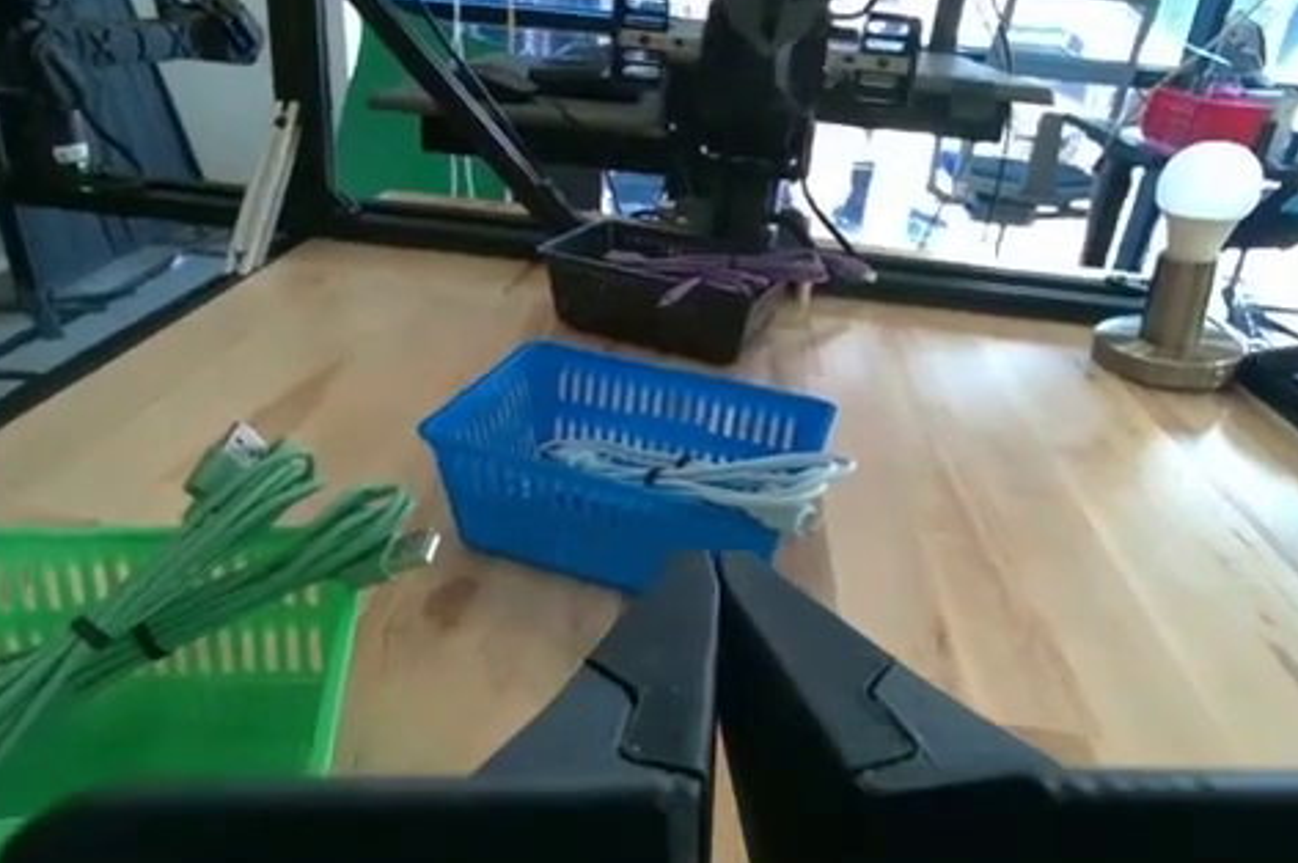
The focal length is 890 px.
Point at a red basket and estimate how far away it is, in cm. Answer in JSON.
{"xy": [1186, 116], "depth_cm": 216.4}
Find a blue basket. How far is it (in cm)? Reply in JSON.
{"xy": [587, 526], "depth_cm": 34.9}
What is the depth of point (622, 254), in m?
0.649
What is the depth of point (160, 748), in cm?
27.5
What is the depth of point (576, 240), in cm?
63.7
